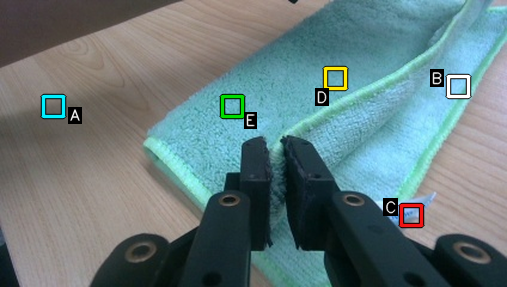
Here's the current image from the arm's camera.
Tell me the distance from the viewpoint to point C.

10.3 cm

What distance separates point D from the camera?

17.2 cm

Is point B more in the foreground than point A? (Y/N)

Y

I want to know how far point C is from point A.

23.9 cm

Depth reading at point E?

15.8 cm

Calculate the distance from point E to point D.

7.2 cm

